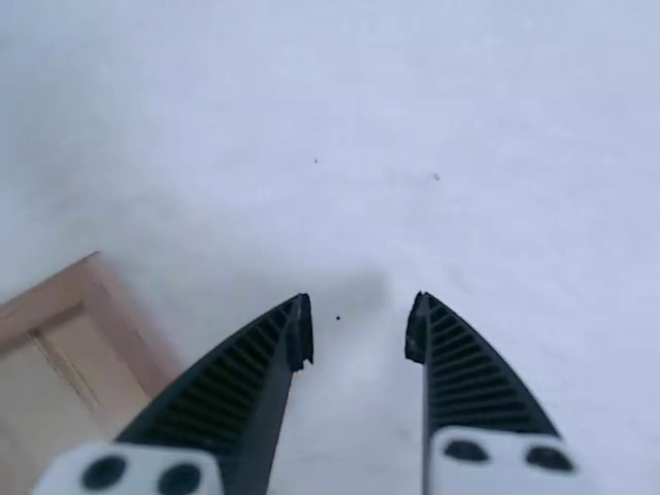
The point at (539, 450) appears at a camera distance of 3 inches.
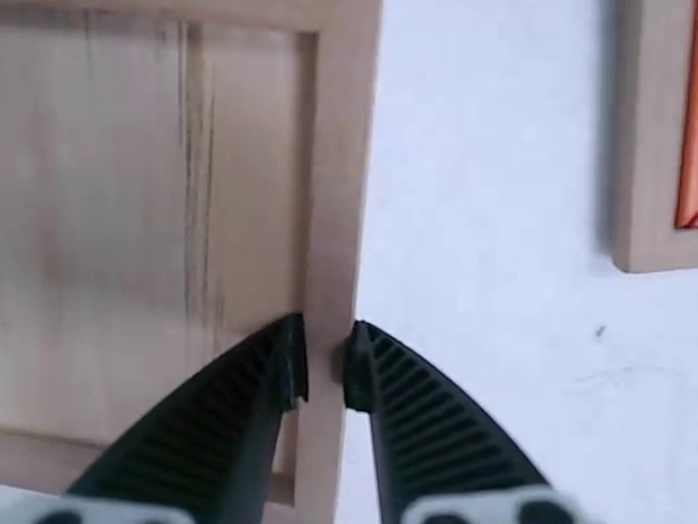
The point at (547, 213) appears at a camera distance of 7 inches.
